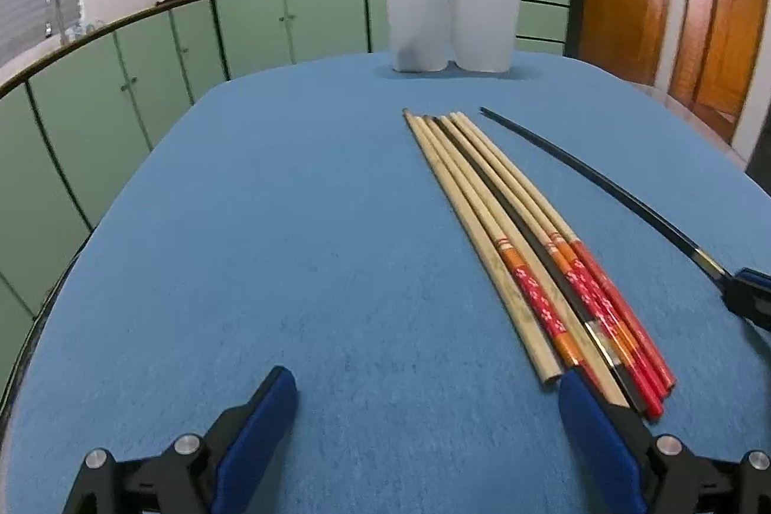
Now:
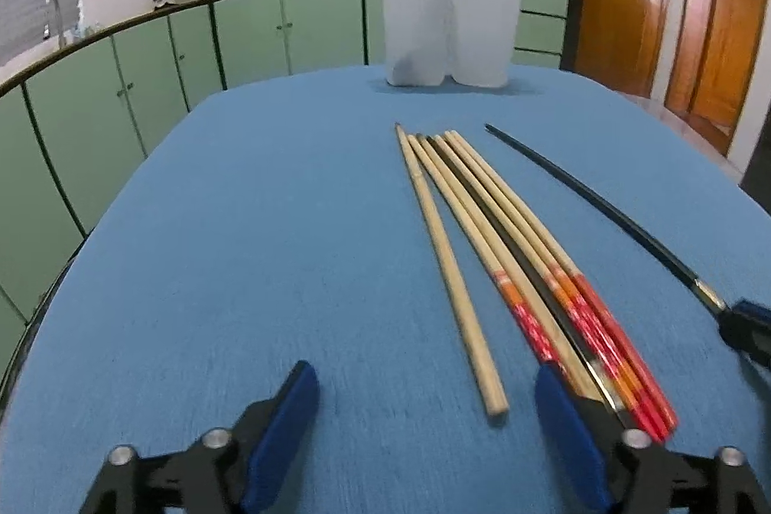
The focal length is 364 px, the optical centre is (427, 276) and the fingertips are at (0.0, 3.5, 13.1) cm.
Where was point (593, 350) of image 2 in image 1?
[591, 311]
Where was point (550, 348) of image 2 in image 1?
[549, 309]
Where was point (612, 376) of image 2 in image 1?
[610, 335]
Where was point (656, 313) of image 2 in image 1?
[656, 279]
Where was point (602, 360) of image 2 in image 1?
[600, 320]
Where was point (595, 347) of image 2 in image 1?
[593, 308]
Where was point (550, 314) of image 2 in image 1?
[549, 277]
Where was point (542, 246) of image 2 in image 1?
[542, 215]
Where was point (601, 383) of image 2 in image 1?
[599, 342]
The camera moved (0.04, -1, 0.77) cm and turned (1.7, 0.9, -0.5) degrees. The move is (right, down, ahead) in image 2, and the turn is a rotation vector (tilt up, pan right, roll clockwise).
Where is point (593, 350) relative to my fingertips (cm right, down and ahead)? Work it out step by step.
In image 1: (591, 311)
Lens distortion: too large to triangulate
Depth ≈ 12.2 cm
Right of the camera ≈ 6.1 cm
Down from the camera ≈ 2.7 cm
Offset = (right, down, depth) − fingertips = (6.1, 2.7, 12.2) − (0.0, 3.5, 13.1) = (6.1, -0.8, -0.9) cm
Would closing now pinch that exact spot? no
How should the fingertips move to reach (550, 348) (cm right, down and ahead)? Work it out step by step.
In image 1: (549, 309)
Lens distortion: too large to triangulate
Depth ≈ 12.3 cm
Right of the camera ≈ 4.4 cm
Down from the camera ≈ 2.6 cm
Offset = (right, down, depth) − fingertips = (4.4, 2.6, 12.3) − (0.0, 3.5, 13.1) = (4.4, -0.9, -0.8) cm
Would closing now pinch that exact spot? maybe
